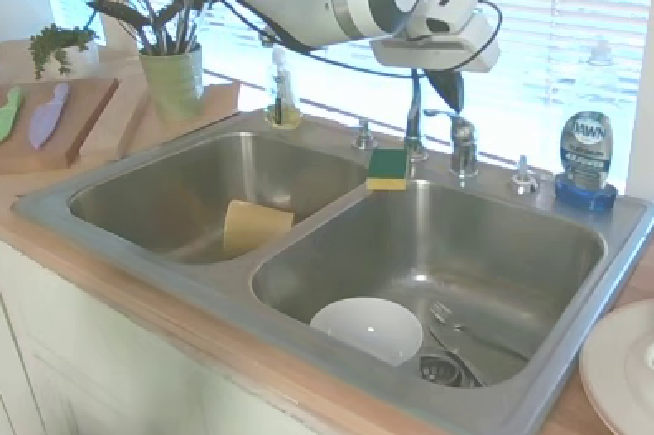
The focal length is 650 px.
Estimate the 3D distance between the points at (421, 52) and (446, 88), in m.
0.077
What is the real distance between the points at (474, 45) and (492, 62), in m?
0.040
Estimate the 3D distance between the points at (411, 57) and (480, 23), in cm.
12.8
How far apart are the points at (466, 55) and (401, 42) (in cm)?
10.6
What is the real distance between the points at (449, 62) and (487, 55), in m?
0.063
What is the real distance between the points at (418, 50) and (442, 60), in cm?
3.9
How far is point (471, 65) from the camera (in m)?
0.863
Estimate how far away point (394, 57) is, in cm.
94.2
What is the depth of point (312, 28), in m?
0.763
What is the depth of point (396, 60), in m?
0.946
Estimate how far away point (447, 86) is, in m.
0.940
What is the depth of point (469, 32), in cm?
81.9
